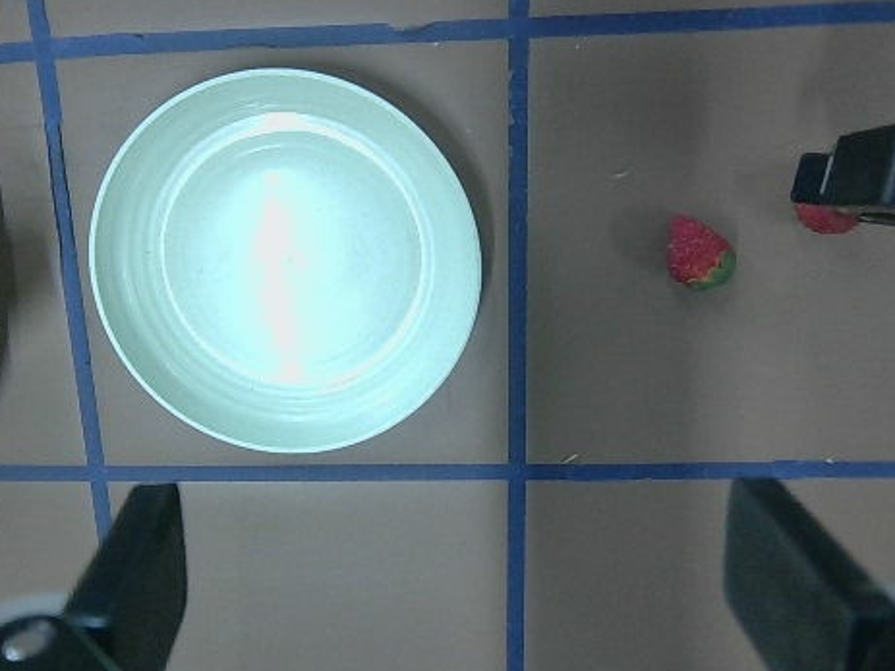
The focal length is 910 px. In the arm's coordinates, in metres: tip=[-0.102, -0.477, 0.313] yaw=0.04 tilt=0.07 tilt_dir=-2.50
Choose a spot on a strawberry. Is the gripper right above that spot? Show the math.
Strawberry: pixel (702, 254)
Where the gripper would land: (457, 214)
Gap right in the picture ≈ 0.117 m
Gap up in the picture ≈ -0.020 m
Picture right, in the arm's axes = (cos(yaw), sin(yaw)) = (cos(0.04), sin(0.04)) = (0.999, 0.040)
Picture up, in the arm's axes = (-sin(yaw), cos(yaw)) = (-0.040, 0.999)
Move = gap right × picture right + gap up × picture up = 0.117 × (0.999, 0.040) + (-0.020) × (-0.040, 0.999) = (0.118, -0.015) m
Goal = tip + move = (-0.102, -0.477) + (0.118, -0.015) = (0.016, -0.492) m
Length of the move = √(0.118² + (-0.015)²) = 0.119 m
Lined up (within 0.02 m)? 0.119 ≥ 0.02, so no
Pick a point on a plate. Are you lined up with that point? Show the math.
Plate: pixel (285, 242)
Where the gripper would land: (457, 214)
Gap right in the picture ≈ -0.089 m
Gap up in the picture ≈ -0.015 m
Picture right, in the arm's axes = (cos(yaw), sin(yaw)) = (cos(0.04), sin(0.04)) = (0.999, 0.040)
Picture up, in the arm's axes = (-sin(yaw), cos(yaw)) = (-0.040, 0.999)
Move = gap right × picture right + gap up × picture up = -0.089 × (0.999, 0.040) + (-0.015) × (-0.040, 0.999) = (-0.088, -0.019) m
Goal = tip + move = (-0.102, -0.477) + (-0.088, -0.019) = (-0.190, -0.496) m
Length of the move = √((-0.088)² + (-0.019)²) = 0.090 m
Lined up (within 0.02 m)? 0.090 ≥ 0.02, so no
